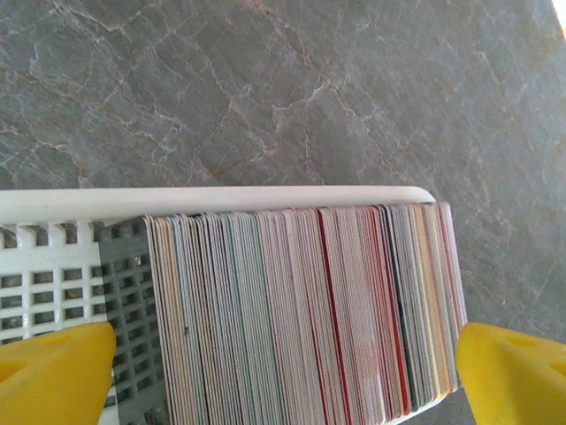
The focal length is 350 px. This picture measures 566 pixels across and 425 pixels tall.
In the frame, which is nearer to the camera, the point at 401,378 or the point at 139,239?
the point at 139,239

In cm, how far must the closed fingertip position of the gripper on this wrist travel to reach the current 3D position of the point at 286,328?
2.2

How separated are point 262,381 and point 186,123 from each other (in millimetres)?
117

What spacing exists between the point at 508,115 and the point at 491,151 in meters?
0.047

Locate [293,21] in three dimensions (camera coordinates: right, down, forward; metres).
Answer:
(0.004, -0.108, 0.199)

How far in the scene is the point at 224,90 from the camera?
174mm

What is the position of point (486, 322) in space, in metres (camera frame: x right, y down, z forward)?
(0.152, 0.086, 0.260)

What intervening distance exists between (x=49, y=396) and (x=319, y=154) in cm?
16.1

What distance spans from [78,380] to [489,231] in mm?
281

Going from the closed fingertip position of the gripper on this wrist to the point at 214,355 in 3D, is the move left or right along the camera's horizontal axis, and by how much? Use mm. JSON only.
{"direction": "left", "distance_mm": 22}

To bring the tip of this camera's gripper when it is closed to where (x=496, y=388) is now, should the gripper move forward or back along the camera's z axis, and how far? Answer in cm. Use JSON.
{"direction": "back", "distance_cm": 1.7}

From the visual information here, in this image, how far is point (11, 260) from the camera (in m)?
0.126

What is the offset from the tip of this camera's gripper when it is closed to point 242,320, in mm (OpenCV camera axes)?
(-14, 0, 15)

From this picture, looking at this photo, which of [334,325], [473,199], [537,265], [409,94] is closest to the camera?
[334,325]

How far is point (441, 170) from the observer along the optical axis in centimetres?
24.7

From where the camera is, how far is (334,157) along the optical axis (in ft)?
0.666

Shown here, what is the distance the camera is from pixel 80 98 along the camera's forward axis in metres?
0.144

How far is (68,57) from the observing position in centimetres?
14.3

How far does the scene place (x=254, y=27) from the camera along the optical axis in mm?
186

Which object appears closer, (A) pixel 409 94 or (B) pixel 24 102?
(B) pixel 24 102

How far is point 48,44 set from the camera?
140 millimetres

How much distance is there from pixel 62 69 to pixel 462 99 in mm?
264

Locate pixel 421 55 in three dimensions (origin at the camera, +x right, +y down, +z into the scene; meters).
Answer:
(0.098, -0.112, 0.249)

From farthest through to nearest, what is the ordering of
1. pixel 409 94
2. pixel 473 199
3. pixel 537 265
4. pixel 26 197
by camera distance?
pixel 537 265
pixel 473 199
pixel 409 94
pixel 26 197

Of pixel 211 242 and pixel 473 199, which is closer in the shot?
pixel 211 242

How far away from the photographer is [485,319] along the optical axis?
25.5 cm

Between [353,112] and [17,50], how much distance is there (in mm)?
167
